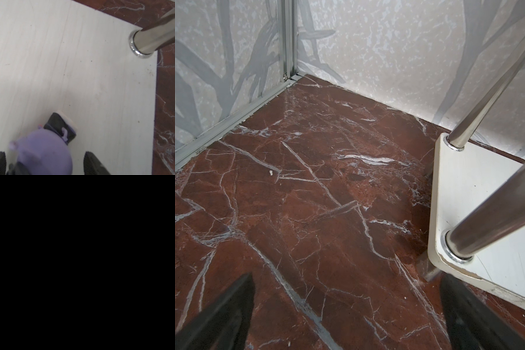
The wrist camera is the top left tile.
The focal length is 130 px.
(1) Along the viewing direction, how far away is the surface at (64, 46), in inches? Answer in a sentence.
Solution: From where the picture was taken, the surface at (64, 46) is about 5.0 inches away.
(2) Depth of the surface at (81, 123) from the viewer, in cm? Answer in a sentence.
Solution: Along the camera's viewing axis, the surface at (81, 123) is 12.3 centimetres out.
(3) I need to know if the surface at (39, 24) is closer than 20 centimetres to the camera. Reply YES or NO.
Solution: YES
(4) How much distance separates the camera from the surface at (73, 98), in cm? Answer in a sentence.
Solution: The distance between the lens and the surface at (73, 98) is 12.3 centimetres.
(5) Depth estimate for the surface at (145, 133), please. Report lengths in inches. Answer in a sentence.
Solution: The range from the camera to the surface at (145, 133) is 6.0 inches.
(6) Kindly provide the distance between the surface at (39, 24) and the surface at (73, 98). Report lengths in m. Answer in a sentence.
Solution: In the real scene, the surface at (39, 24) and the surface at (73, 98) are separated by 0.072 metres, point to point.
